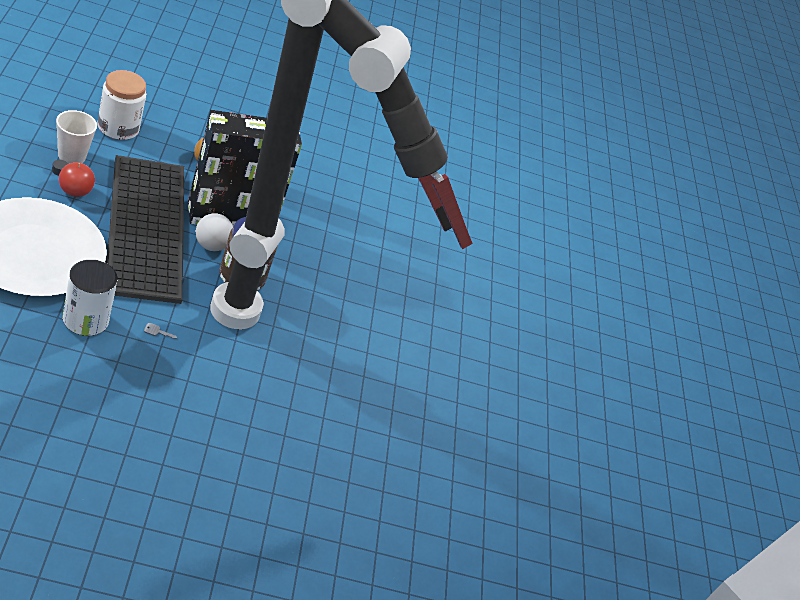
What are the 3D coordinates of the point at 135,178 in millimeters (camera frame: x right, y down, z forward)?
(-495, -227, 2097)

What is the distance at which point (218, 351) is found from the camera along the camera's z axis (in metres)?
1.890

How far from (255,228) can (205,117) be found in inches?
23.83

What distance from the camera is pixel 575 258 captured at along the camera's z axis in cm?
237.8

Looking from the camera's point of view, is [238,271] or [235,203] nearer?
[238,271]

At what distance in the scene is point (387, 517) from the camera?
1.762 metres

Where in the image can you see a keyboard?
(147, 229)

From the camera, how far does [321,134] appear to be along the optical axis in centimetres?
240.0

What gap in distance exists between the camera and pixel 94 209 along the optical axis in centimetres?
203.0

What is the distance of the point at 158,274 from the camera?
1945mm

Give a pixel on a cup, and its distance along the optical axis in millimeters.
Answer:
[74,135], 2032 millimeters

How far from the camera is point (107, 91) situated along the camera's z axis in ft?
6.946

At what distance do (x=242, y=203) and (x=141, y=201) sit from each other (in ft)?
0.605

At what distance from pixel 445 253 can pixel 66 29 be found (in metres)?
0.939

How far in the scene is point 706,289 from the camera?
2448mm

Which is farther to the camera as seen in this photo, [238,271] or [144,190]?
[144,190]

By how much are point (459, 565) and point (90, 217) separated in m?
0.899

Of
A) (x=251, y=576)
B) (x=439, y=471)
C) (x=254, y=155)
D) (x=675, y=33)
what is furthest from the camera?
(x=675, y=33)

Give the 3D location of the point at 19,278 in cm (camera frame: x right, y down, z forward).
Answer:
(-63.1, -3.6, 185.8)
